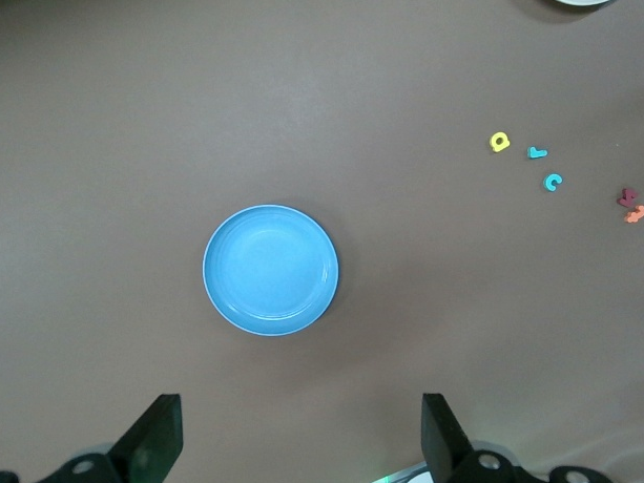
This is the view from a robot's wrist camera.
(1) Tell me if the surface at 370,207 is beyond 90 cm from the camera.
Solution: no
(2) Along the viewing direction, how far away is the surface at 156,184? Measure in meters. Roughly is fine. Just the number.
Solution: 0.60
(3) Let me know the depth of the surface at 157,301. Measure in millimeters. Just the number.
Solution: 627
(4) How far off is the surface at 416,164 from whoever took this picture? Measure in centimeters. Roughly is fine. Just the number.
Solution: 60
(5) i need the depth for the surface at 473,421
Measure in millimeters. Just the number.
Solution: 670
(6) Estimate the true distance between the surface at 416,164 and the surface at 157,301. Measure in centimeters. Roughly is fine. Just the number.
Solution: 44
